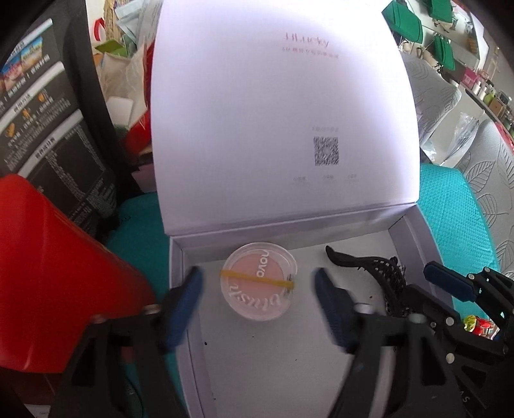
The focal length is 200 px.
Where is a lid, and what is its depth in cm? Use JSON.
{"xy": [293, 125], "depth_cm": 11.3}
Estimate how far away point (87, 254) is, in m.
0.077
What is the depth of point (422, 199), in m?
0.213
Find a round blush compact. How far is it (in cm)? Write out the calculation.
Position in the image: (257, 275)
Edges: (220, 273), (292, 287)
Size in the image = sqrt((292 - 220)^2 + (287 - 273)^2) = 73 px
Actual size: about 5.0 cm
Distance = focal length * actual size / size in the image = 200 * 5.0 / 73 = 13.7 cm
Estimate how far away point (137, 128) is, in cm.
14.9
